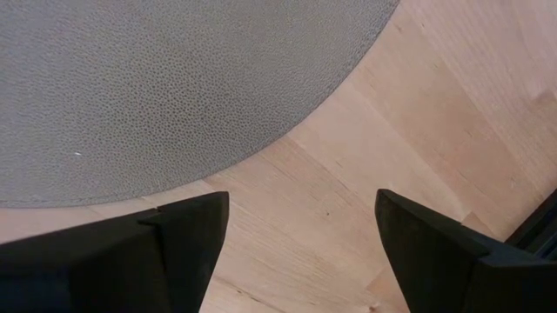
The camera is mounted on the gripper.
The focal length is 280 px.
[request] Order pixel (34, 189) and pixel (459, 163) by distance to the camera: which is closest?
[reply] pixel (34, 189)
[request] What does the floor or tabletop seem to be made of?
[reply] Light wood, or wood-look planks
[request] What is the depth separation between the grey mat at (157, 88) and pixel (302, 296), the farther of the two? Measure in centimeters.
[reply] around 5.9 centimeters
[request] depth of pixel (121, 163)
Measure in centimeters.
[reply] around 14.3 centimeters
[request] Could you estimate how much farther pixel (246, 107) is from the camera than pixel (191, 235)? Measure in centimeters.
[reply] around 7.6 centimeters
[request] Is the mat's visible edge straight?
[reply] No, the mat's visible edge is curved.
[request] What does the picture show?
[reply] A grey textured mat with a rounded edge lies on a pale wood-look surface, with two dark gripper fingers at the bottom of the view.
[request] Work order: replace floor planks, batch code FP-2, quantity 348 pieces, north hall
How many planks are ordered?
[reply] 348 pieces
